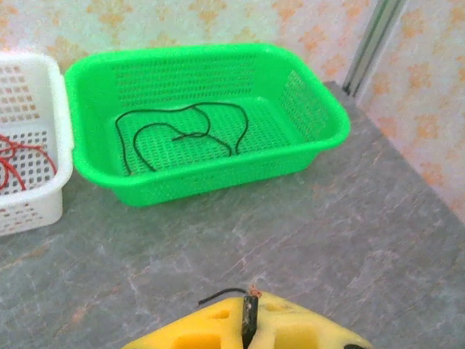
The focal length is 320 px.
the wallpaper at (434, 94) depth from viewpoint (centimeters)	56.4
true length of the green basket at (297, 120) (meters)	0.368
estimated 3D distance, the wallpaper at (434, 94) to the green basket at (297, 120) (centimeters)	25.5
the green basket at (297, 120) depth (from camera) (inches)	21.8
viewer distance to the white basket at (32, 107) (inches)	18.6
